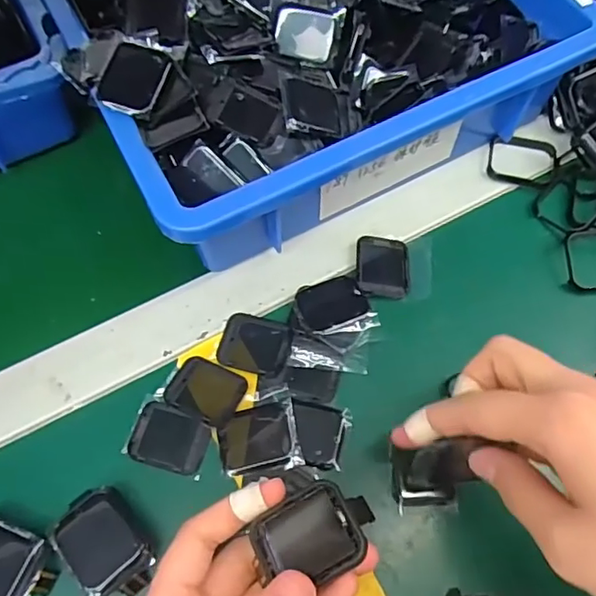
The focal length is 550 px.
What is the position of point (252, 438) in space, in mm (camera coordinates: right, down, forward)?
(-24, 75, 297)

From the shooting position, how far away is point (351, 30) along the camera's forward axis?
32.1 cm

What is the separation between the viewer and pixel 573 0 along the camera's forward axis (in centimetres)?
33.3

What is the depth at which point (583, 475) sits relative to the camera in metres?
0.189

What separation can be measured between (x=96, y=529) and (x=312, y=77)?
10.71 inches

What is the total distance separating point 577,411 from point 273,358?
0.164 meters

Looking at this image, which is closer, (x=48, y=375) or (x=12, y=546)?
(x=12, y=546)

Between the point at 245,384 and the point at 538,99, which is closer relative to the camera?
the point at 245,384

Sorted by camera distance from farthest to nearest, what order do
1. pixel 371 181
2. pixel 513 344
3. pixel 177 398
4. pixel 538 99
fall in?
pixel 538 99 → pixel 371 181 → pixel 177 398 → pixel 513 344

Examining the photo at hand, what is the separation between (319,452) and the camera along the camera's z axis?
291 millimetres

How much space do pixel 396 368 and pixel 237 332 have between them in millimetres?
94

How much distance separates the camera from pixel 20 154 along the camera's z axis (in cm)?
37.1

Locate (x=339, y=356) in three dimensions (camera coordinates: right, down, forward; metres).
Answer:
(0.024, 0.033, 0.314)

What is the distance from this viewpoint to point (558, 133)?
15.01 inches

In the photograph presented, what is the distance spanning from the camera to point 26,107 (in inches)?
14.08

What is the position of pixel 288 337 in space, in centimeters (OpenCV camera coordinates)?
(-0.6, 2.3, 31.8)

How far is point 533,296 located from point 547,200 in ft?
0.226

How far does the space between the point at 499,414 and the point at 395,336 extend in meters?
0.112

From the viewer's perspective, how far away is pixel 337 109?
0.330 m

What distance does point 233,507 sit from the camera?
0.236m

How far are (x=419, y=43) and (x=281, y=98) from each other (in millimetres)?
122

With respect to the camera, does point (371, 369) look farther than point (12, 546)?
Yes

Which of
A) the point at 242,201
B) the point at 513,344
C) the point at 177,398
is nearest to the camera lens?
the point at 513,344
